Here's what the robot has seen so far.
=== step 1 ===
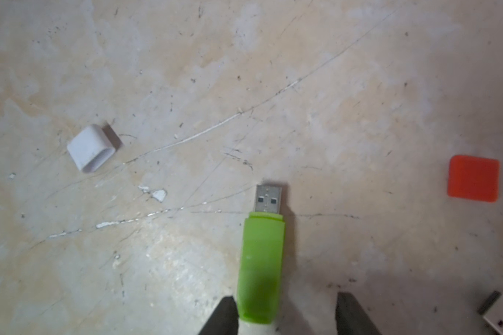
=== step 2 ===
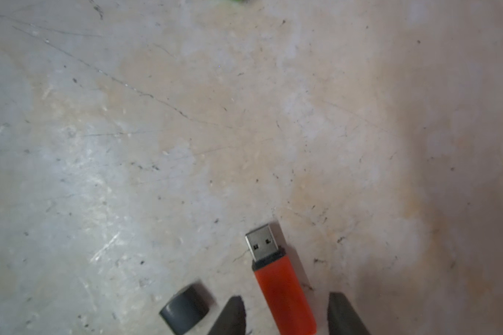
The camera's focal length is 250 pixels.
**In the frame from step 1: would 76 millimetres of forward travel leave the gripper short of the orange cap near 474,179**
No

